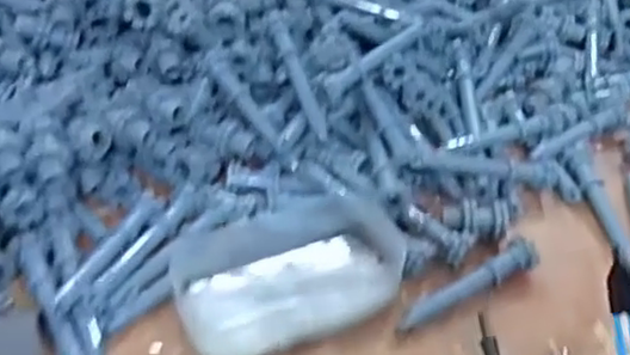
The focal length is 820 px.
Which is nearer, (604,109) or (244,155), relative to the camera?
(244,155)

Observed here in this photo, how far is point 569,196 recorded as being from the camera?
51.6 cm

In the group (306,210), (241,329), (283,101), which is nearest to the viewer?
(241,329)

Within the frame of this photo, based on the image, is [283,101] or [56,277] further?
[283,101]

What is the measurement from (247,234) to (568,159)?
0.222 meters

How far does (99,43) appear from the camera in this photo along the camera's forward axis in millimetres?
554

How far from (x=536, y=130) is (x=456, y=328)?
165 mm

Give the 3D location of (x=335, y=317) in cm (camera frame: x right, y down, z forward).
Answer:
(1.1, 7.4, 43.4)

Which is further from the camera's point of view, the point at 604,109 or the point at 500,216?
the point at 604,109

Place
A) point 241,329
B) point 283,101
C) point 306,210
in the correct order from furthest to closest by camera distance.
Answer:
point 283,101 → point 306,210 → point 241,329

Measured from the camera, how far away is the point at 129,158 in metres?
0.507

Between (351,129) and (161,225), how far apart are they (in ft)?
0.491

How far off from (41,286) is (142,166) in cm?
10.1

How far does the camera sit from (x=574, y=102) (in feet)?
1.877

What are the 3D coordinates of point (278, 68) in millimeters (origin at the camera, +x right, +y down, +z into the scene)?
(-24, -71, 539)

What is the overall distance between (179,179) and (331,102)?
4.13 inches

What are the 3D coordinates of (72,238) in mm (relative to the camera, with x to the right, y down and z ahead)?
(-135, 34, 463)

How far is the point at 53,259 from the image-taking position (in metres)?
0.449

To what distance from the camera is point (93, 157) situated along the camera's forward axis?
0.476 meters

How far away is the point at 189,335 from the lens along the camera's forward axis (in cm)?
42.5

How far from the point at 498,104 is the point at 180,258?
0.256 m

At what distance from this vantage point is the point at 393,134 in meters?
0.522

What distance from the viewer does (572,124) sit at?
0.558 m
